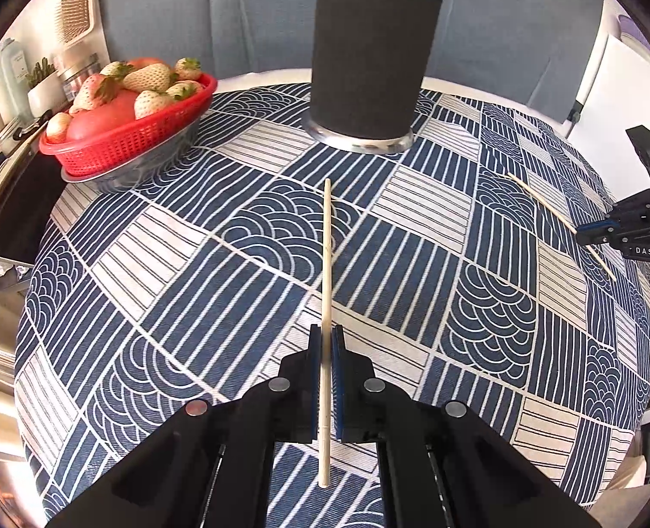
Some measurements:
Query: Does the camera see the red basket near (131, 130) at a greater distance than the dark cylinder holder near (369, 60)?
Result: nope
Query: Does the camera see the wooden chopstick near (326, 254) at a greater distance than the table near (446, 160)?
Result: nope
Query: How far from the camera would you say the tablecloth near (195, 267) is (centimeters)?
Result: Looks like 14.6 centimeters.
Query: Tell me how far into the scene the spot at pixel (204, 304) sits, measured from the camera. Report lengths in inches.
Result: Close to 5.3 inches.
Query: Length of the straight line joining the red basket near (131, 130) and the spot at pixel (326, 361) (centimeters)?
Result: The distance is about 18.1 centimeters.
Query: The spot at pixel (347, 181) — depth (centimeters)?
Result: Around 19.8 centimeters.
